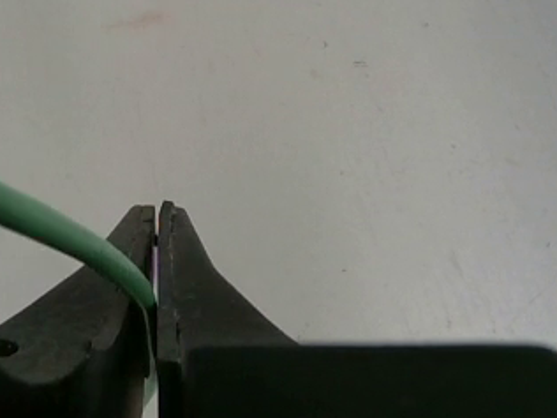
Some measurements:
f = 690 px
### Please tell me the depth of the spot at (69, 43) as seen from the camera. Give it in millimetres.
312 mm

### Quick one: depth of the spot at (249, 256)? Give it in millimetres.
288 mm

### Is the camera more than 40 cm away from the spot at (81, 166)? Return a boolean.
false

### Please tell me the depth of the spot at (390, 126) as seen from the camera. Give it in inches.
12.8 in

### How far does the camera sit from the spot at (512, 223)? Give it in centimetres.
31.8 cm

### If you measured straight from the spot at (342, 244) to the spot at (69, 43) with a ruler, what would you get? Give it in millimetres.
156 mm

